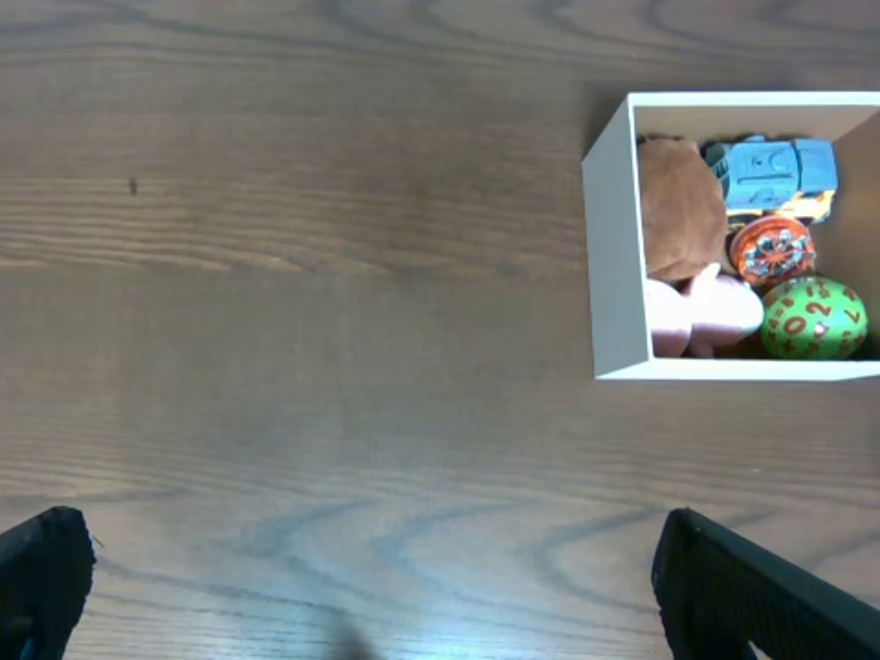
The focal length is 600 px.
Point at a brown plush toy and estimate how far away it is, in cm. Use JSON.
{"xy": [684, 220], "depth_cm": 41.0}
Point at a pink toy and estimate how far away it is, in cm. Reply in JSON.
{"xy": [701, 319], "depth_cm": 43.1}
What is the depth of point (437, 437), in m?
0.468
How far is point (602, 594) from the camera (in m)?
0.442
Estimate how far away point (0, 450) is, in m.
0.478
